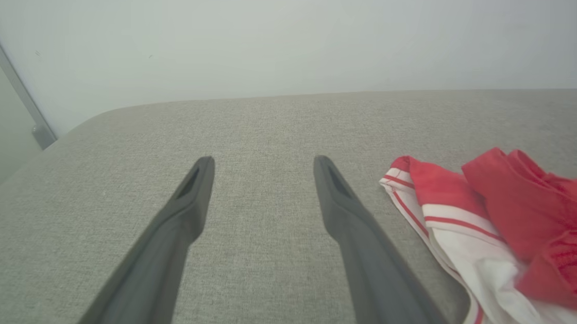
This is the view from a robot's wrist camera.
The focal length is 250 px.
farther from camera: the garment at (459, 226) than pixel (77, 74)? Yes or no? no
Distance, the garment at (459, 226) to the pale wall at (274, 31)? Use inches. 20.8 inches
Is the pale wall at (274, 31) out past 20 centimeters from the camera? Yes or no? yes
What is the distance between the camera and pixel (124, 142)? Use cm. 34.1 centimeters
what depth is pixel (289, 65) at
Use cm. 60.1 centimeters
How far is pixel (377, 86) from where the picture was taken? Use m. 0.632 meters
